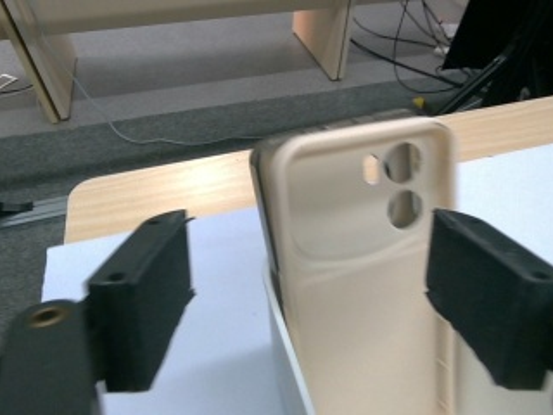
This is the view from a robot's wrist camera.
Work out how much farther pixel [505, 128] lies from the camera than the case near [362, 286] does.
(1) 10 inches (2) 21 inches
(1) 10 inches
Work out how much farther pixel [469, 40] lies from the camera than pixel [477, 255] does.
(1) 31 inches (2) 51 inches
(2) 51 inches
Work out how much farther pixel [294, 33] lies from the camera than pixel [474, 201] does.
(1) 335 inches (2) 198 inches (3) 69 inches (4) 117 inches
(3) 69 inches
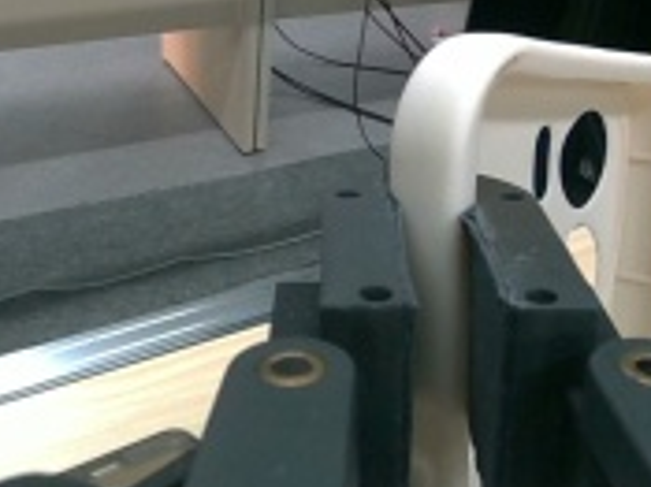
Work out how much farther pixel [46, 53] lies from the camera than the case near [440, 184] does.
(1) 45 inches (2) 85 inches (3) 161 inches (4) 23 inches
(2) 85 inches
Work out how much farther pixel [292, 269] lies from the camera than pixel [329, 429] does.
(1) 35 inches (2) 59 inches
(2) 59 inches
Work out how much farther pixel [366, 87] lies from the camera than pixel [344, 325] does.
(1) 155 inches (2) 85 inches
(2) 85 inches
